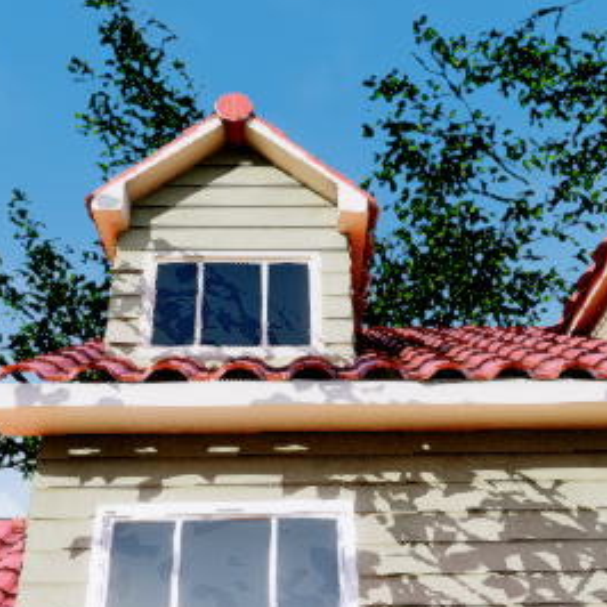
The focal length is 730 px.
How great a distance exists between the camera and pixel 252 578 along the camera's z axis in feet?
17.3

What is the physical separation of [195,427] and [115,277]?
1.73 m

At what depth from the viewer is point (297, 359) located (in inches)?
239

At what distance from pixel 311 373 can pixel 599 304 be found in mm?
3738

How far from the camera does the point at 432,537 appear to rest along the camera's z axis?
539cm

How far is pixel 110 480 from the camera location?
5.67m

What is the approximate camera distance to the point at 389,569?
5.24 metres

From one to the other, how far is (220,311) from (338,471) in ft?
6.08

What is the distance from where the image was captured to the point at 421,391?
560 cm

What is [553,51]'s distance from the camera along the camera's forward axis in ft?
50.4

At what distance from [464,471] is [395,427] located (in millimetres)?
658

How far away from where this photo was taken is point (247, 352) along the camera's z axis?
250 inches

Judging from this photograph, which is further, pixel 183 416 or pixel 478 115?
pixel 478 115

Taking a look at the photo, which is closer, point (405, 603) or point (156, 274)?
point (405, 603)

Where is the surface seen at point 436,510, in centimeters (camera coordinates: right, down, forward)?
(105, 163, 551)

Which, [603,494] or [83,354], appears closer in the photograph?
[603,494]

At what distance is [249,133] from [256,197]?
0.64 metres

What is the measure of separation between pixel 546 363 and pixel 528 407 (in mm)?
543

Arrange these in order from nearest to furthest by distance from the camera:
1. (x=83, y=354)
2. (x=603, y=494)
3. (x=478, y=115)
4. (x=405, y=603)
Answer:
1. (x=405, y=603)
2. (x=603, y=494)
3. (x=83, y=354)
4. (x=478, y=115)

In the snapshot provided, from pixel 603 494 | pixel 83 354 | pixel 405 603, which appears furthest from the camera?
pixel 83 354

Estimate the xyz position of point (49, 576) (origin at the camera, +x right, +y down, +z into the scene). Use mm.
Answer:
(-1896, 2033, 5227)

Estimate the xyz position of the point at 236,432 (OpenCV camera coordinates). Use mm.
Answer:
(-548, 1075, 5910)

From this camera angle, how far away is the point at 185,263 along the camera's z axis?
694cm
